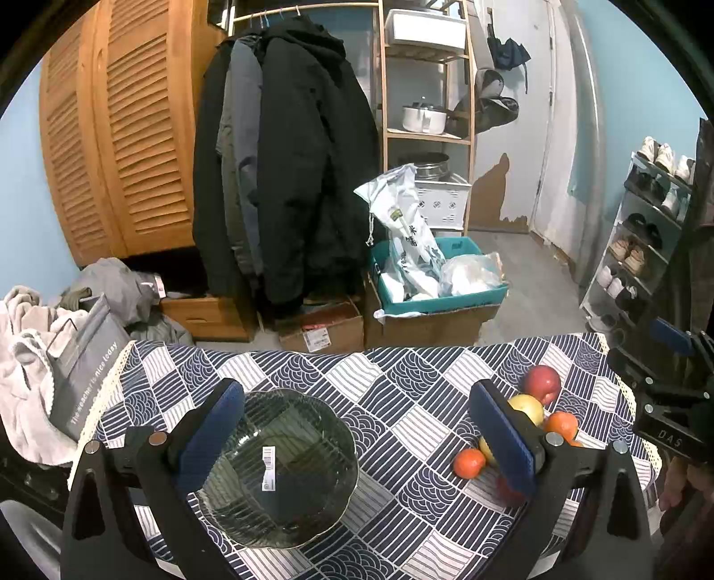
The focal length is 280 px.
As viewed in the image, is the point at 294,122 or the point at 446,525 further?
the point at 294,122

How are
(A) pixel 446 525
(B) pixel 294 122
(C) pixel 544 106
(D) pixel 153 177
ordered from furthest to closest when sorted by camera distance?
(C) pixel 544 106 > (D) pixel 153 177 > (B) pixel 294 122 > (A) pixel 446 525

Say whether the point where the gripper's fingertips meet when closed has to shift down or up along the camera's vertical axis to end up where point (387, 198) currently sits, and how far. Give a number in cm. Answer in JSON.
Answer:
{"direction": "up", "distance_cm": 27.1}

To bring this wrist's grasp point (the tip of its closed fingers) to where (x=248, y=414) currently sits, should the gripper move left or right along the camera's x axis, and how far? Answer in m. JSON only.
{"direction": "left", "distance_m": 0.176}

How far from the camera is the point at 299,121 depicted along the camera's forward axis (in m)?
0.501

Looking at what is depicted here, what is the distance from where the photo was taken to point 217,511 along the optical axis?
0.876ft

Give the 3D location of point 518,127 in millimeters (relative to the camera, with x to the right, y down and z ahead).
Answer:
(1061, -1125, 1274)

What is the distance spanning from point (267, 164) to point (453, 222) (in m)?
0.625

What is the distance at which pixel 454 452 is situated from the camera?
347mm

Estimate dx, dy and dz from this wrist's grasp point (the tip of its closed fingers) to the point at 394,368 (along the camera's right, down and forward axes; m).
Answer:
(0.067, 0.081, 0.324)

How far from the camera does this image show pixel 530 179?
1.509 meters

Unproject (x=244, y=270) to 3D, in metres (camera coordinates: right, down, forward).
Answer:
(-0.294, -0.082, 0.687)

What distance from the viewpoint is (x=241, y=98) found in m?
0.456

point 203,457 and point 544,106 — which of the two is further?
point 544,106

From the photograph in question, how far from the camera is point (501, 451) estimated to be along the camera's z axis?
2.95 inches

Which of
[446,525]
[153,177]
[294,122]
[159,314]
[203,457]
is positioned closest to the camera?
[203,457]

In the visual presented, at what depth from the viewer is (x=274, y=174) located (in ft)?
1.732

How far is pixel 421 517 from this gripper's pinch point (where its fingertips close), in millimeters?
289

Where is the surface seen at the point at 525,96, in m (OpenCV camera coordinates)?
(1.087, -1.310, 1.122)

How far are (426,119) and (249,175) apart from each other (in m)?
0.570

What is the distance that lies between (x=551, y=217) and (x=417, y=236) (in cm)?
151.1

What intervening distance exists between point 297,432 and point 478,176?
1.770 metres

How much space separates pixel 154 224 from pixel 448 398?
35.58 inches

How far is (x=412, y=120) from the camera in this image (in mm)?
729

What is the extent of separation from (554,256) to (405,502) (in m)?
1.912

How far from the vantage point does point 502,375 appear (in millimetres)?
445

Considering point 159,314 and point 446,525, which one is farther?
point 159,314
